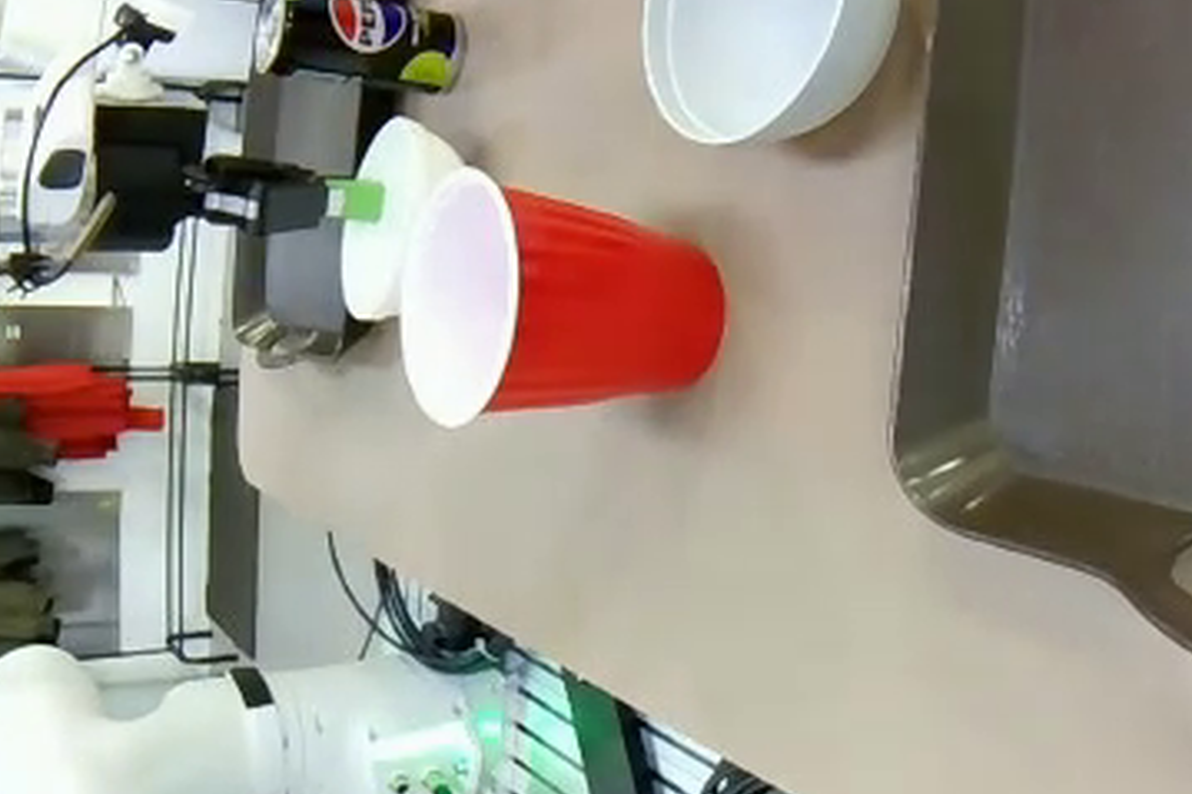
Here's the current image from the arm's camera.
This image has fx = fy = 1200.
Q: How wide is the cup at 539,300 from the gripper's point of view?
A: about 0.077 m
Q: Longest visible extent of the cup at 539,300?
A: about 0.127 m
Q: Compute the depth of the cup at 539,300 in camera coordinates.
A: about 0.414 m
